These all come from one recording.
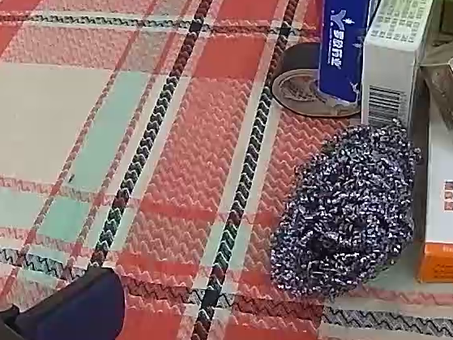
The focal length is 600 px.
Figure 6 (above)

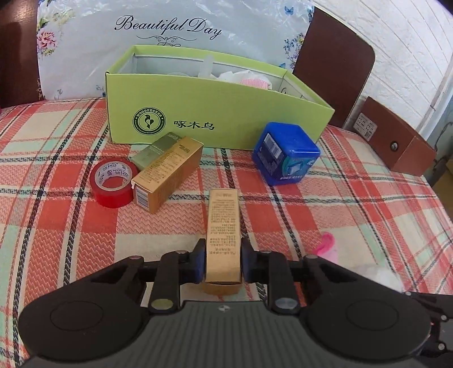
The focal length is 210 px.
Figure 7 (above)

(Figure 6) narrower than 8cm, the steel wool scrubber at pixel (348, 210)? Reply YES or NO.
YES.

